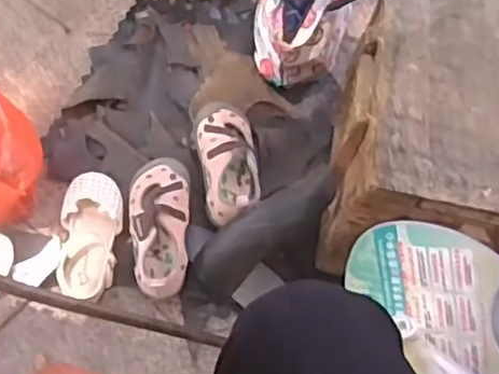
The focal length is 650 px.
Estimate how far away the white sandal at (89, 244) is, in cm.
84.3
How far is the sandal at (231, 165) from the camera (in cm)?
85.5
